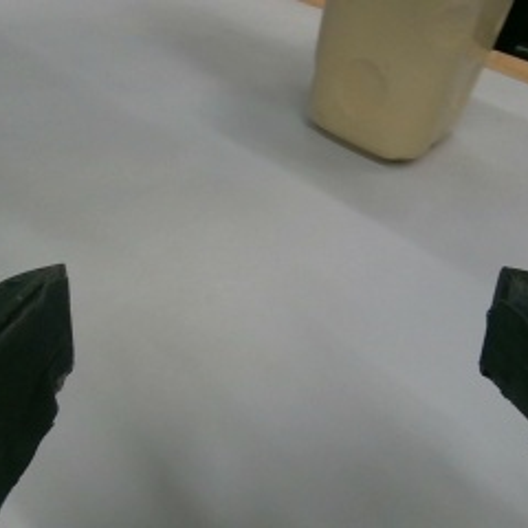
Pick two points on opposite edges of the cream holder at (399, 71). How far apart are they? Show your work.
Physical size ~ 9.2 cm
Opposite edges: (313, 81), (476, 81)
Size in pixels = 476 - 313 = 163 px
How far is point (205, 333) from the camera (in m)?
0.202
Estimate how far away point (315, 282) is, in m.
0.224
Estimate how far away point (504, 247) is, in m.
0.244
